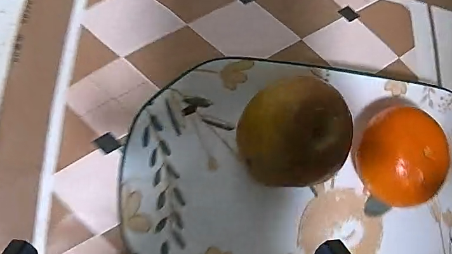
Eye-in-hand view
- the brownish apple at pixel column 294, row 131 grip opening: 64 millimetres
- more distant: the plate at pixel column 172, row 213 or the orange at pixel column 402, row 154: The plate
